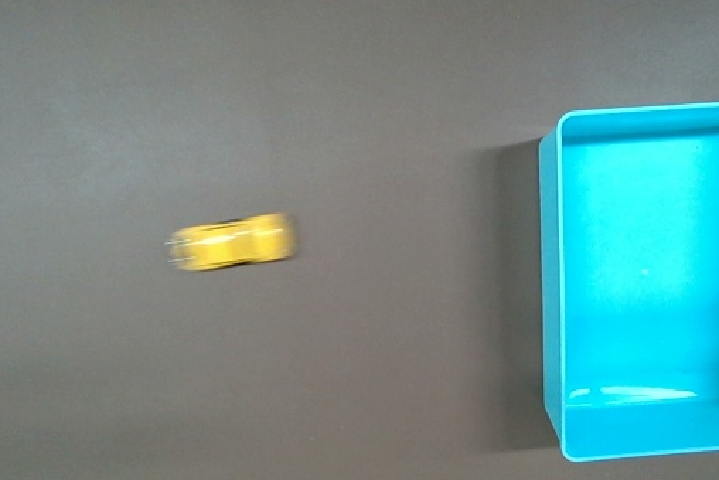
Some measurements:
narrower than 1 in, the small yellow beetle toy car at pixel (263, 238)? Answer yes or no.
no
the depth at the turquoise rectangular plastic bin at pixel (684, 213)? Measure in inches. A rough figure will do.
23 in
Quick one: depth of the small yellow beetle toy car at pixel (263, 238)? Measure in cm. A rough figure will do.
58 cm
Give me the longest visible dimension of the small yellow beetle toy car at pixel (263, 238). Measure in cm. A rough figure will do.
14 cm
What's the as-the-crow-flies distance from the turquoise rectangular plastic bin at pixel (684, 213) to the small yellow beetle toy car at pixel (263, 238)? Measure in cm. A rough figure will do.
45 cm
